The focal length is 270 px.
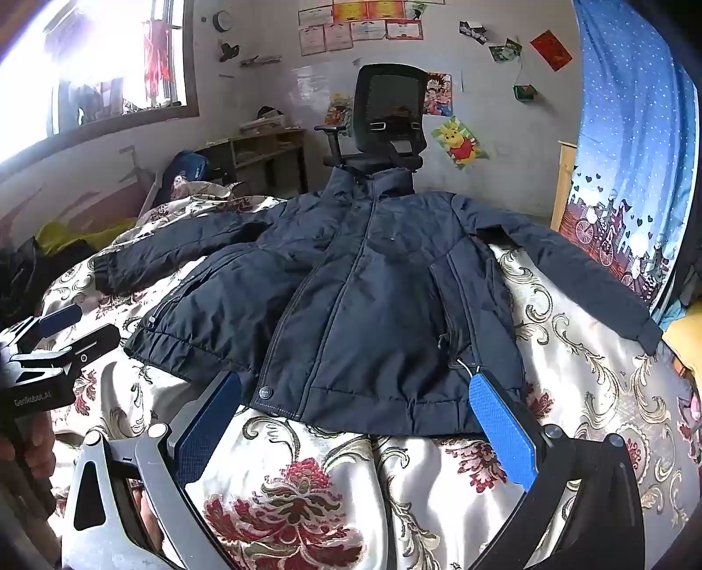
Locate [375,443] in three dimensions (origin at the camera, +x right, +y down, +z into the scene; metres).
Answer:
(0.018, 0.111, 0.180)

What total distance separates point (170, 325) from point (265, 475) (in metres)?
0.164

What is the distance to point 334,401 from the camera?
19.7 centimetres

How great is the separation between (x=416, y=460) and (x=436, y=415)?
0.038 m

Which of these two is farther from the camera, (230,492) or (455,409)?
(455,409)

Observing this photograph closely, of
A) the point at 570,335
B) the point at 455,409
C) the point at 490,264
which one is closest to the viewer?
the point at 455,409

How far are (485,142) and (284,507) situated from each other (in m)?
2.329

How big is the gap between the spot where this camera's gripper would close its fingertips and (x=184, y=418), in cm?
8.2

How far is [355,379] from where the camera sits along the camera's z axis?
0.686ft

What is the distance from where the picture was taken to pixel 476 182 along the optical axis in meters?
1.874

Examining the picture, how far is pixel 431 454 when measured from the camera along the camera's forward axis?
0.166m

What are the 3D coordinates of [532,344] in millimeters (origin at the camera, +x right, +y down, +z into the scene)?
(181, 49, 225)

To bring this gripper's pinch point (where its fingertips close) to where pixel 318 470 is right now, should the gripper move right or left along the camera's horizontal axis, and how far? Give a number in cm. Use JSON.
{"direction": "left", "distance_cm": 2.5}

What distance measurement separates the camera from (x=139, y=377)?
0.609 ft

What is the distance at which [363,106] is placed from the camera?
972 millimetres

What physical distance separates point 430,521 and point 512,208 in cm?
240.5

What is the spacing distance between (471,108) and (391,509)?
2.309 meters

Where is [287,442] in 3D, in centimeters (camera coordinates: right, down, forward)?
(-4.9, 10.9, 17.7)

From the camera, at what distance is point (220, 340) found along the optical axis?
0.223 m

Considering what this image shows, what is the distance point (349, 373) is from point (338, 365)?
12mm

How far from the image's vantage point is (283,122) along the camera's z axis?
174.6 centimetres

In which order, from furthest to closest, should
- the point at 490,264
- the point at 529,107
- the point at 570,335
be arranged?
the point at 529,107 → the point at 490,264 → the point at 570,335

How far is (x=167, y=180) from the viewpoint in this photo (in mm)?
813

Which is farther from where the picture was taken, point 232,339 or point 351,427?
point 232,339

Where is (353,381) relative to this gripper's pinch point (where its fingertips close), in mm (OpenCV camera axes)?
(0, 31, 79)

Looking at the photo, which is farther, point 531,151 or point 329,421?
point 531,151

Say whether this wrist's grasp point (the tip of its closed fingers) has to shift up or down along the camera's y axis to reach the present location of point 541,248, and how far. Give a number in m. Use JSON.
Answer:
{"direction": "up", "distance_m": 0.093}
